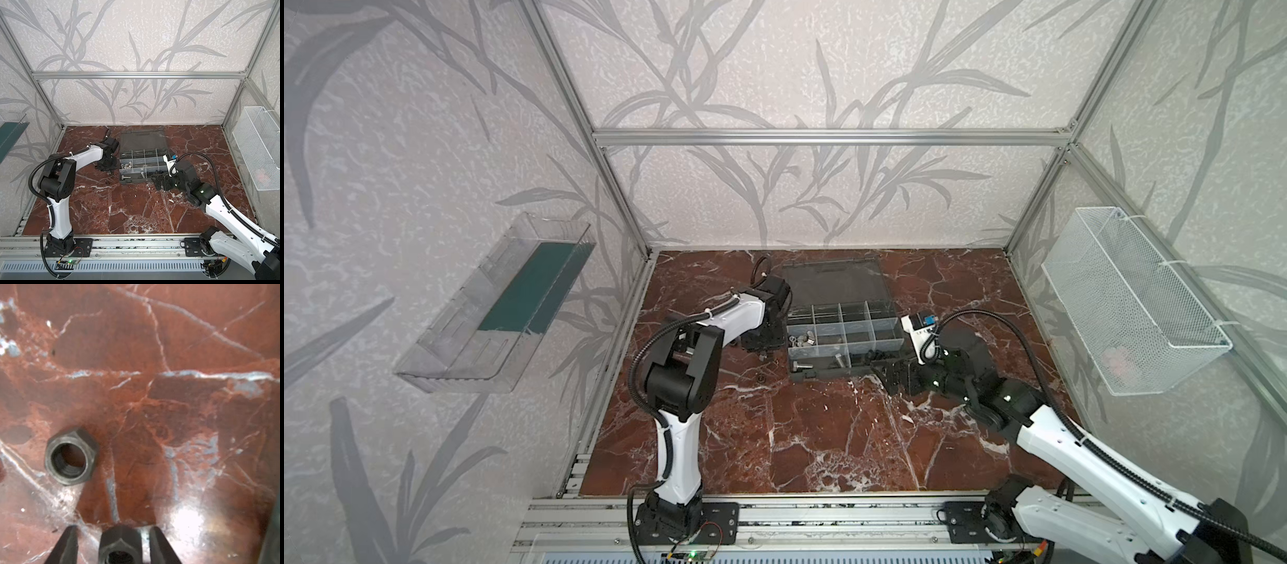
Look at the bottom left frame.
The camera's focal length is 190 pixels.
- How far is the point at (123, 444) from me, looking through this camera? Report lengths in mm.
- The camera is 86 millimeters from the point at (123, 444).
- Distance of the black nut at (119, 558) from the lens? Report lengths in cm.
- Its depth is about 9.3 centimeters.
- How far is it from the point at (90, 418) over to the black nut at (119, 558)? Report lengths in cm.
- Close to 6.7 centimeters.
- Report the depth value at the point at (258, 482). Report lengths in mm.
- Somewhere near 93 millimeters.
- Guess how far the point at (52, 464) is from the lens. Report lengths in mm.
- Roughly 74 millimeters.
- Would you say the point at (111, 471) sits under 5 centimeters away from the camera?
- no
